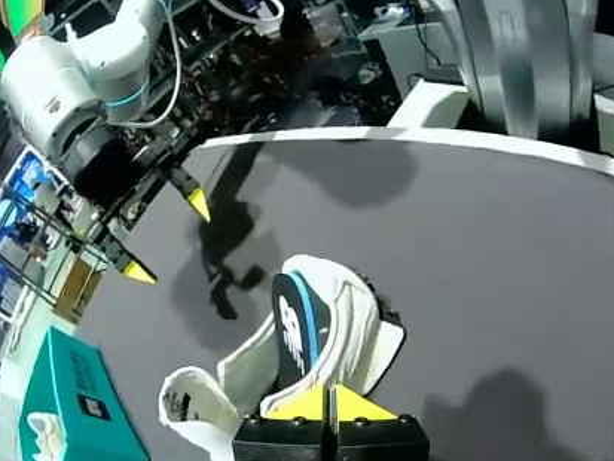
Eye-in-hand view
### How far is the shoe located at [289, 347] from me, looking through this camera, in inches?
9.3in

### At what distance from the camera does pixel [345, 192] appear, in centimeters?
45.0cm

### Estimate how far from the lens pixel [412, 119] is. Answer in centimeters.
86.2cm

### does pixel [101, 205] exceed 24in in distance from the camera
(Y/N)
N

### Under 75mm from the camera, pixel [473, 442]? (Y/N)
N

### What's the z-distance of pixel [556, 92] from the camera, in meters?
0.460m

